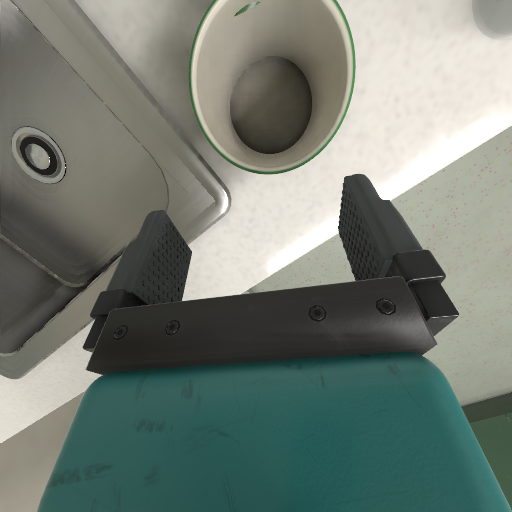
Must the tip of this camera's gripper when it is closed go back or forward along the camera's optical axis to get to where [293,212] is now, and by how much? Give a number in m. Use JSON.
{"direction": "forward", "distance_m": 0.103}

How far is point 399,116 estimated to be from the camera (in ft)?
0.619

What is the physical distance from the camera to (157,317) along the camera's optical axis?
0.234 ft

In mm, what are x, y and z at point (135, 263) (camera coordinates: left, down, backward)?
(53, 3, -99)

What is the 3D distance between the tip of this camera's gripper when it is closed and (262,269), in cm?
14.2

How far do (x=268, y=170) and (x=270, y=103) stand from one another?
98 mm

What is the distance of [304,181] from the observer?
0.714 feet

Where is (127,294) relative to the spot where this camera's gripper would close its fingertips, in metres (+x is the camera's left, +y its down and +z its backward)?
(0.052, 0.036, 0.039)

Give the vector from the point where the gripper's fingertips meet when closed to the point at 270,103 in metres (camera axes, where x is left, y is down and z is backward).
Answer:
(-0.012, -0.105, -0.054)

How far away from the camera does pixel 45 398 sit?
0.431m

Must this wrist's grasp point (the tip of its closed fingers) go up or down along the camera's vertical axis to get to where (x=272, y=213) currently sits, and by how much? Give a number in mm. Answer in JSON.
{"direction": "up", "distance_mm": 24}

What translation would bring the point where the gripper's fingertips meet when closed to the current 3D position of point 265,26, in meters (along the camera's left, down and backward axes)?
(-0.005, -0.110, 0.003)

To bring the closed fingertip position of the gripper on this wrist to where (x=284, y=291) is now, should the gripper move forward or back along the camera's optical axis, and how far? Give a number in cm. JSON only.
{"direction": "back", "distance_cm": 6.2}

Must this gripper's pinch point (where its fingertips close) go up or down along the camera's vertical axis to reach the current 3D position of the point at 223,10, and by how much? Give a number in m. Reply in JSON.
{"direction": "up", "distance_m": 0.088}

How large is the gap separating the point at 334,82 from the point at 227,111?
8.9 centimetres

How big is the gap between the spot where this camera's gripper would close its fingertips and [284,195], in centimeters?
10.7

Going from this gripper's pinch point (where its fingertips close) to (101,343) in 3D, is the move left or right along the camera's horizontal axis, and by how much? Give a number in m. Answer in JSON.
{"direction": "left", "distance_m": 0.048}

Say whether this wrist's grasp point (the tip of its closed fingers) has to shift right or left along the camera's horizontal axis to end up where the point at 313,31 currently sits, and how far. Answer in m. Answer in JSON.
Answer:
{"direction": "right", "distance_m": 0.030}

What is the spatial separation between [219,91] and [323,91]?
69 millimetres

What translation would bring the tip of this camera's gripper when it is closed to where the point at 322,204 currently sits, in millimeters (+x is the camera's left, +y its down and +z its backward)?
(-68, -31, -97)
